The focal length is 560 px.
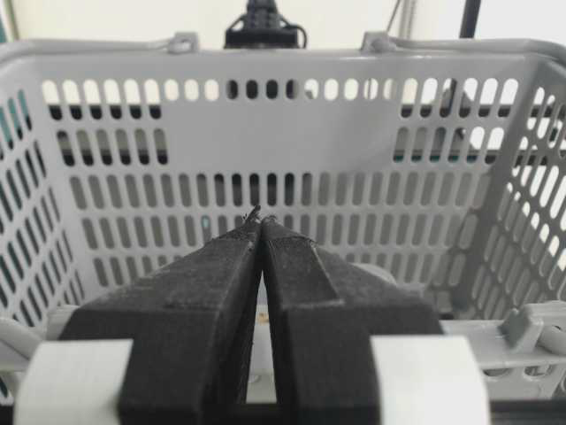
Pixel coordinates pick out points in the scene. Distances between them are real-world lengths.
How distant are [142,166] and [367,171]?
204 mm

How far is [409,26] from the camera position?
1.112 metres

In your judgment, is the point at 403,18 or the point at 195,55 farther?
the point at 403,18

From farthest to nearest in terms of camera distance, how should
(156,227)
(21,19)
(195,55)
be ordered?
(21,19) > (156,227) > (195,55)

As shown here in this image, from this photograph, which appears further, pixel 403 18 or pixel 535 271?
pixel 403 18

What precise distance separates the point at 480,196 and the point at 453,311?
129mm

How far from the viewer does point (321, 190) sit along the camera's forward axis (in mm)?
532

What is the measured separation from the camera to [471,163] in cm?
52.3

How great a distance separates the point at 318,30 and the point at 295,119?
0.656 metres

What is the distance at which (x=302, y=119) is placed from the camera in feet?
1.596

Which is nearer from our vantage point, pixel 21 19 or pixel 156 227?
pixel 156 227

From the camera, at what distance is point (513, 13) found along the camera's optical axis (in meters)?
1.160

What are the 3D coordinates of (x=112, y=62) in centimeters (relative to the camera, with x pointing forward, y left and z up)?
(42.2, 12.0, 11.0)

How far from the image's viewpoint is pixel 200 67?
1.402 feet

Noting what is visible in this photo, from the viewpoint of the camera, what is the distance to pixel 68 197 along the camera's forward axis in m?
0.497

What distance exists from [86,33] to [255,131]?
72.6 centimetres

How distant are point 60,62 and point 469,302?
427 millimetres

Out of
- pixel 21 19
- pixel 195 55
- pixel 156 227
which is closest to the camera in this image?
pixel 195 55

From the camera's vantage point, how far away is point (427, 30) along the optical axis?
1.124 meters

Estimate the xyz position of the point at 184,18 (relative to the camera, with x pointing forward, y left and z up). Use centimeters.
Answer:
(105.9, 16.6, 35.9)

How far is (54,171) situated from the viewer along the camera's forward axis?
0.474 metres

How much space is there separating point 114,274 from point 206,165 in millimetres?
160

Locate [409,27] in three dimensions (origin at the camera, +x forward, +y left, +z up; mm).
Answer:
(1113, -270, 360)
